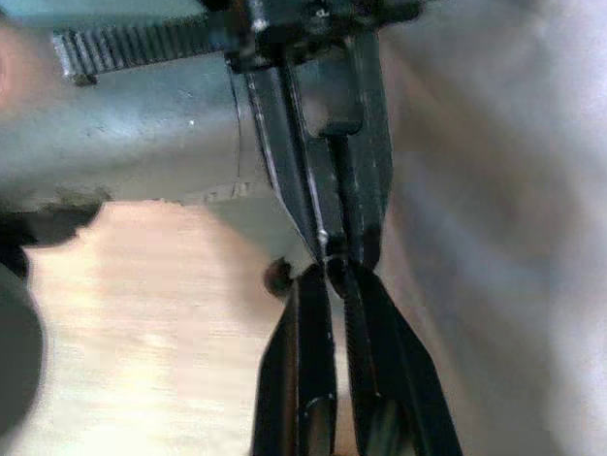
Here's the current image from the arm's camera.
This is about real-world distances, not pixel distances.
Question: Measure how far the point at (389,310) and the point at (135,45) are from each other.
Answer: 86 mm

Question: Distance between the point at (229,58) and the point at (315,310) please
Answer: 58 mm

Question: the depth at the point at (229,58)?
Answer: 87 mm

Question: For this image, determine the depth of the point at (310,350).
Answer: 73 mm

Question: Camera-to-point at (88,113) range?
Answer: 106 mm

Question: Give me the range from the camera to the point at (359,227).
Answer: 97 mm

